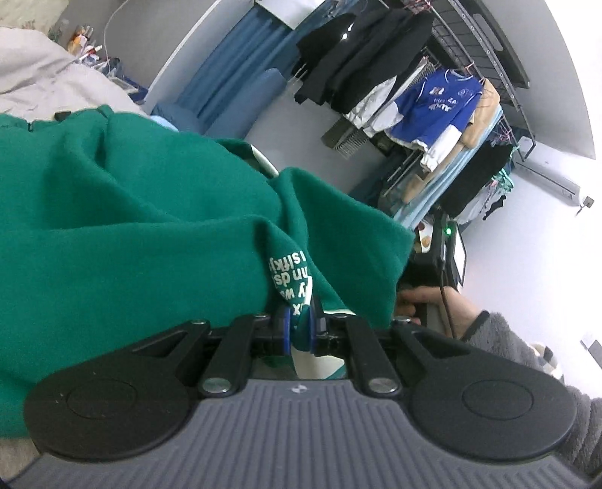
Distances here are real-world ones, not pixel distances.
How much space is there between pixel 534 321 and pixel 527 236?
0.686m

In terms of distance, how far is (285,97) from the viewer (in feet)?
6.698

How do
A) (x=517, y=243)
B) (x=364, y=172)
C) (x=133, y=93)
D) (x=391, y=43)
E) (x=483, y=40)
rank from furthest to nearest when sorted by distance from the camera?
(x=364, y=172) > (x=517, y=243) > (x=483, y=40) > (x=391, y=43) > (x=133, y=93)

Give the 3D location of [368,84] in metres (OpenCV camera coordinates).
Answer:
(0.317, -0.734, 1.179)

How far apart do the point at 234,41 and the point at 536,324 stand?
2952mm

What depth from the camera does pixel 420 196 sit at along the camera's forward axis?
166.2 cm

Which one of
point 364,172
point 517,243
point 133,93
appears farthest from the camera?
point 364,172

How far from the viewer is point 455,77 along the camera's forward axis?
1377 millimetres

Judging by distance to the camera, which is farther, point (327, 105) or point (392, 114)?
point (327, 105)

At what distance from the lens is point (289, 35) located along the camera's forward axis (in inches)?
66.52

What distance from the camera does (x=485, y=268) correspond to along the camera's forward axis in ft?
6.149

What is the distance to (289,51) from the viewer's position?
5.740 ft

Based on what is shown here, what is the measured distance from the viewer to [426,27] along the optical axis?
1012 mm

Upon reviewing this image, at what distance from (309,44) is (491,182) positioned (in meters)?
1.628

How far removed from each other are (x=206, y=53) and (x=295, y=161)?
1.170 metres

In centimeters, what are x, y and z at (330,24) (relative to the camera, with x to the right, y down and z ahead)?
(18.6, -139.8, 145.2)

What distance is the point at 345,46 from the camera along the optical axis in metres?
1.165

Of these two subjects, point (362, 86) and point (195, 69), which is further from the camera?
point (195, 69)

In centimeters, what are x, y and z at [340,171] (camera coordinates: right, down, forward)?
(34.3, -58.9, 245.7)

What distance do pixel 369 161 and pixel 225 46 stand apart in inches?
61.63

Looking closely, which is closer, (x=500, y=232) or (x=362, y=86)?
(x=362, y=86)

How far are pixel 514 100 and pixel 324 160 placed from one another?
173.3cm

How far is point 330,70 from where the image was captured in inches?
47.03
